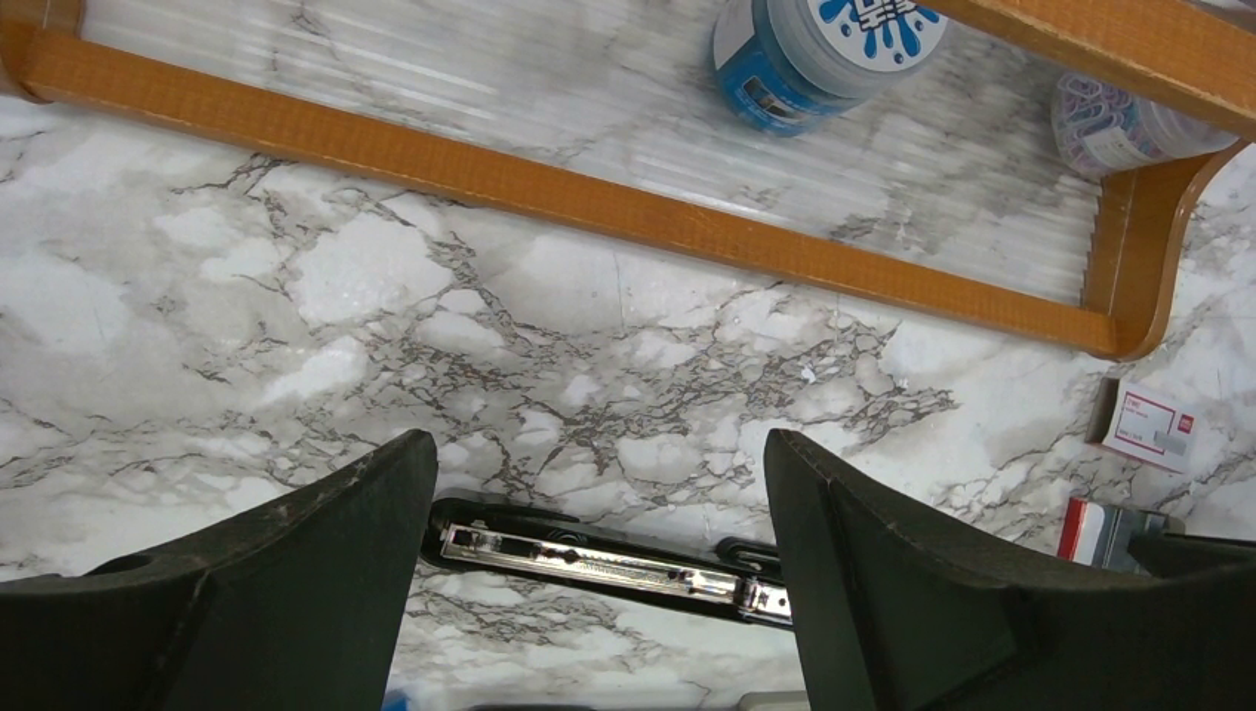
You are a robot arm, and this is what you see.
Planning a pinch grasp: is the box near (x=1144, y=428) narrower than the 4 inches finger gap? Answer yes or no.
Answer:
Yes.
